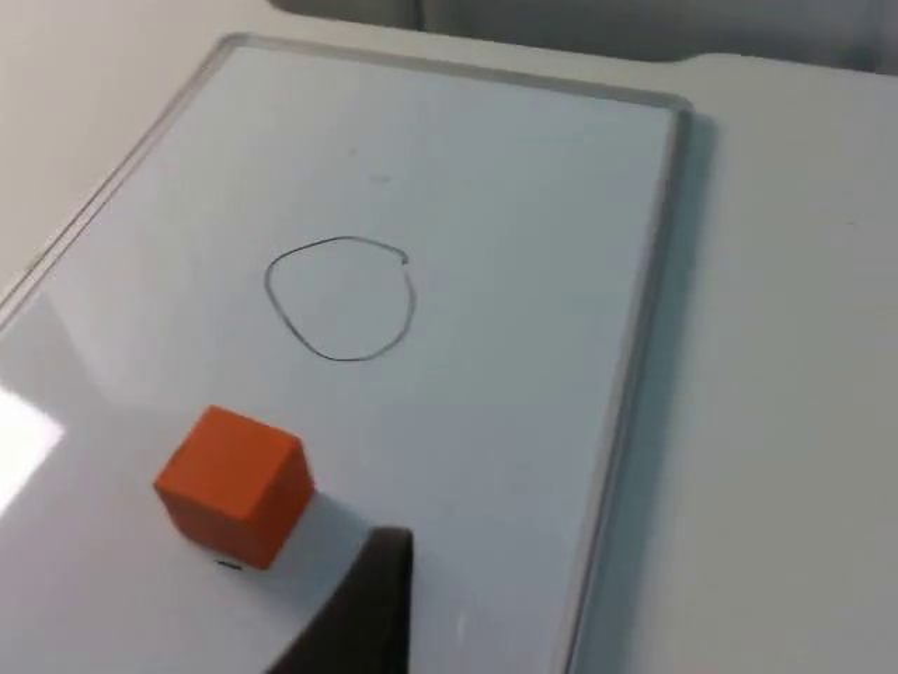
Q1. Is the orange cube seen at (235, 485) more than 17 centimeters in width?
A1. No.

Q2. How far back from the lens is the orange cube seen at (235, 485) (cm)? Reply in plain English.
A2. The distance between the lens and the orange cube seen at (235, 485) is 38.6 centimeters.

